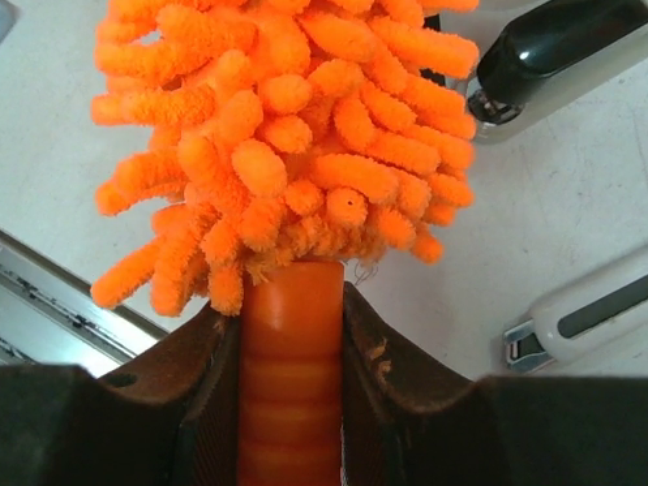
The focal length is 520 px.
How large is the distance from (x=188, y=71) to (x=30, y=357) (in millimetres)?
206

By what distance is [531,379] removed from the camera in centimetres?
3.6

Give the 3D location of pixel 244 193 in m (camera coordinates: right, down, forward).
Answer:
(-0.016, -0.010, 0.104)

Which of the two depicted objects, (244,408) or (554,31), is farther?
(554,31)

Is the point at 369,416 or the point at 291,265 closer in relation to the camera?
the point at 369,416

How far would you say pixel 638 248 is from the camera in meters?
0.241

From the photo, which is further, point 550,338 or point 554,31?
point 550,338

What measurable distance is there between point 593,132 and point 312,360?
0.678 feet

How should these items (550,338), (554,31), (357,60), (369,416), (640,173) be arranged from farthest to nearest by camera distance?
1. (640,173)
2. (550,338)
3. (554,31)
4. (357,60)
5. (369,416)

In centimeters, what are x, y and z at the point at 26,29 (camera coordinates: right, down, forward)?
(-16.6, -11.9, 27.5)

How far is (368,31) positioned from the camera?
0.345 feet

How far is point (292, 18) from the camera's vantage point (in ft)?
0.347

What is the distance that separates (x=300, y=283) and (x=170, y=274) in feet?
0.092

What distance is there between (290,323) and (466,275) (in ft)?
0.493

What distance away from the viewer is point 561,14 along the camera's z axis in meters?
0.200

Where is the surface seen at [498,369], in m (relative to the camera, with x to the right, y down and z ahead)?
(0.078, 0.057, 0.236)

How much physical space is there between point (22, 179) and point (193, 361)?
230mm

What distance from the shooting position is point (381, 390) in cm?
7.3

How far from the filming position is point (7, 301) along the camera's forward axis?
252 millimetres

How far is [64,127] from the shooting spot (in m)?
0.265

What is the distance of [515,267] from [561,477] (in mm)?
223

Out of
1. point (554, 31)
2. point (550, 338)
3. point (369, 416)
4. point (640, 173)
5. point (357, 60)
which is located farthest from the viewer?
point (640, 173)

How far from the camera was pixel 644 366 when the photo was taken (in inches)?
9.19
